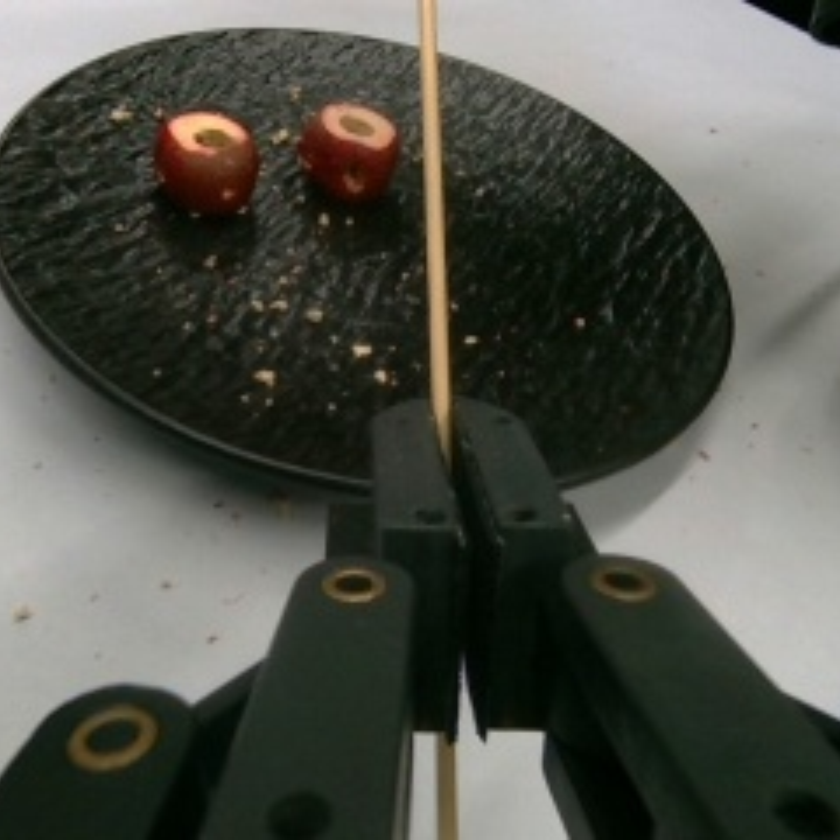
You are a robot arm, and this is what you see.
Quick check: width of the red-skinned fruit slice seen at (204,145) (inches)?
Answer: 1 inch
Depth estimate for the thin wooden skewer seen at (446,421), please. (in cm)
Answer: 10 centimetres
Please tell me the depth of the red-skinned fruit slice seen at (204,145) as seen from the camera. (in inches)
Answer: 9 inches
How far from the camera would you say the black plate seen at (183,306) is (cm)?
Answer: 19 centimetres
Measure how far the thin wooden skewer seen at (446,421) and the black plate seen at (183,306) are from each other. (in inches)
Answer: 4 inches
